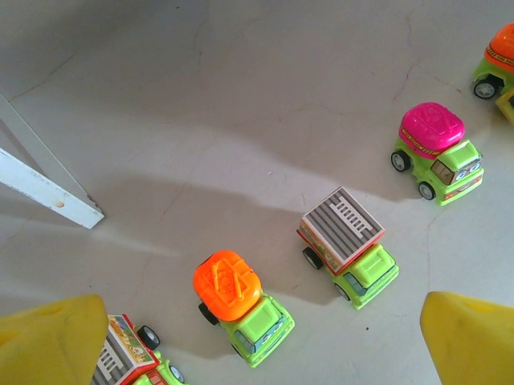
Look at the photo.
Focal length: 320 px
Prompt: How far should the fingers shift up or down, in the wrist frame, to be in line with the orange-topped truck near [255, 321]?
Response: Down by 3.6 centimetres

Prompt: Measure the sideways offset of the pink-topped truck near [445, 160] from the jaws.
Response: Right by 9.4 centimetres

Prompt: In the wrist cam, what up/down offset separates the end effector's pointing axis from the pink-topped truck near [445, 160]?
Response: Up by 1.7 centimetres

Prompt: From the fingertips, how far forward (along the gripper axis) is the orange-topped truck near [255, 321]?
Response: 2.8 centimetres

Prompt: If the hand keeps moving straight where it points, how far until the fingertips are level with the pink-topped truck near [445, 160]?
Response: 8.3 centimetres

